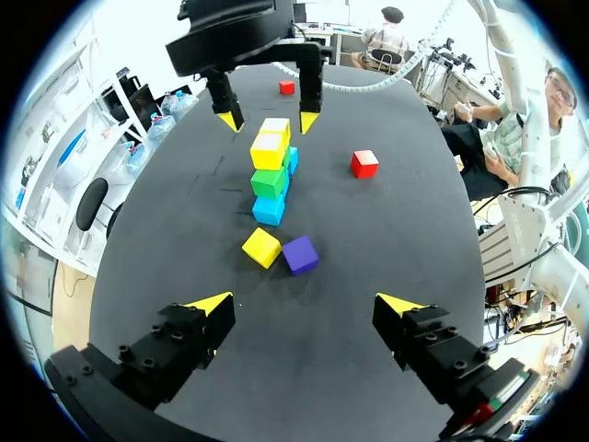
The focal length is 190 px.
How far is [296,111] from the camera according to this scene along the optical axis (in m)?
0.369

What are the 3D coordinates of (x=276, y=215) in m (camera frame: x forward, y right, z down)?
(0.226, -0.031, -0.012)

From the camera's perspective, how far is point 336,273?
0.218 metres

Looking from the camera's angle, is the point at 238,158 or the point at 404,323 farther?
the point at 238,158

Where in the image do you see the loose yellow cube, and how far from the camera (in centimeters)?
(261, 247), 20.4 centimeters

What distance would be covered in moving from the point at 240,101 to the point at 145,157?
1.100 metres

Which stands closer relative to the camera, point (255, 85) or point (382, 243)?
point (382, 243)

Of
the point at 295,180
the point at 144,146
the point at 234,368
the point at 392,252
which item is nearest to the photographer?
the point at 234,368

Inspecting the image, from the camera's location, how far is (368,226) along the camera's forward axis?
24.4 cm

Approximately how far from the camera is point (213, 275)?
21.7 cm

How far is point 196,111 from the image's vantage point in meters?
0.401

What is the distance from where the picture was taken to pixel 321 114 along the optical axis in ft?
1.188

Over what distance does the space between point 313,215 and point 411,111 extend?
16.61 inches

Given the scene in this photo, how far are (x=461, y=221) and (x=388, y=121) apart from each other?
26.5 centimetres

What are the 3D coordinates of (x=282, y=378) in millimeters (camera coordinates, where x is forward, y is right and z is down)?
(162, -22, 168)

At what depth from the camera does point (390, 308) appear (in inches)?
3.24

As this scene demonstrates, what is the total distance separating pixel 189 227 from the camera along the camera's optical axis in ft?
0.809

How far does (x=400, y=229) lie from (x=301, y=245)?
14.1 cm
